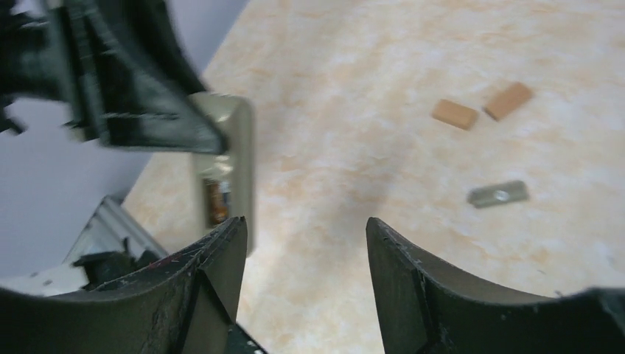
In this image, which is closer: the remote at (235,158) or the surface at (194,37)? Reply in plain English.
The remote at (235,158) is in front.
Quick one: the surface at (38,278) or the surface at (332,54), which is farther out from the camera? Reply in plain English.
That's the surface at (332,54).
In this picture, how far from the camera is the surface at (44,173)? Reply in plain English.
It's 59.3 centimeters away.
